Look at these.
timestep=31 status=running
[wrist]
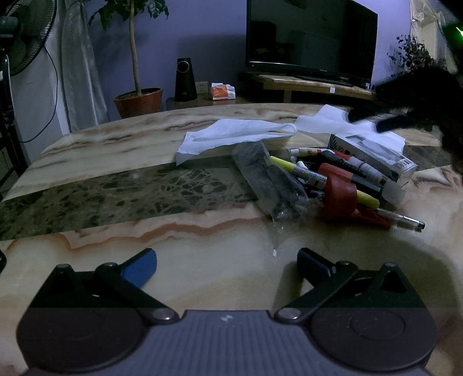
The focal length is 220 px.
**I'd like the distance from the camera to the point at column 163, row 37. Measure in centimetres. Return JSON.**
{"result_cm": 100.6}

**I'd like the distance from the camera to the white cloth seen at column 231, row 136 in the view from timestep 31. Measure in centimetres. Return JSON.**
{"result_cm": 27.9}

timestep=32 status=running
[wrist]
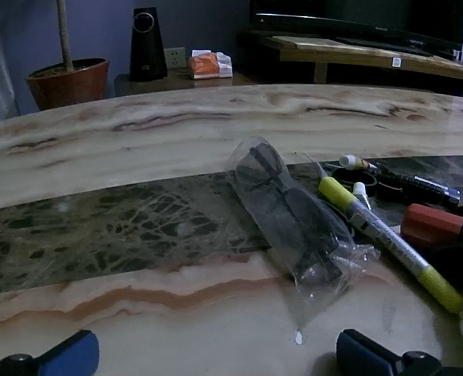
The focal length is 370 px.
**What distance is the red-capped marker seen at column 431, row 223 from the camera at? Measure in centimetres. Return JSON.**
{"result_cm": 19.7}

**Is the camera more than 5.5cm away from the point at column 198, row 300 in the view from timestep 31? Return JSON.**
{"result": true}

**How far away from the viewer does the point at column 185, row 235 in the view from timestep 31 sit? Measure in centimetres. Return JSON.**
{"result_cm": 17.7}

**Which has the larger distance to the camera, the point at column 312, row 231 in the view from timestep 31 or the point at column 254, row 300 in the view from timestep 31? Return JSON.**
{"result": "point at column 312, row 231 in the view from timestep 31"}

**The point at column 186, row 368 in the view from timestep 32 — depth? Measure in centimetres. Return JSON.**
{"result_cm": 13.9}

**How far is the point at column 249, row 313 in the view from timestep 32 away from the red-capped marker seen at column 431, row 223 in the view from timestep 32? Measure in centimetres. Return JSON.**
{"result_cm": 12.4}

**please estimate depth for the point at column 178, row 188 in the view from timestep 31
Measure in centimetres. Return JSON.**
{"result_cm": 22.9}

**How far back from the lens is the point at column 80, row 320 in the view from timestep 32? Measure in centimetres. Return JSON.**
{"result_cm": 15.8}

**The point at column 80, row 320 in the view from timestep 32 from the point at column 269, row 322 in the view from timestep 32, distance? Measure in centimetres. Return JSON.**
{"result_cm": 9.2}

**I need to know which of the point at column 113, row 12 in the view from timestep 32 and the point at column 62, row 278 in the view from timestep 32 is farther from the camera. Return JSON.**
{"result": "point at column 113, row 12 in the view from timestep 32"}

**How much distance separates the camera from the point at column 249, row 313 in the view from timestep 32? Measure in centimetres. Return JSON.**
{"result_cm": 16.6}

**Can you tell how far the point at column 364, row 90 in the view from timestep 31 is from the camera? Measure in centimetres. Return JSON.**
{"result_cm": 117.1}

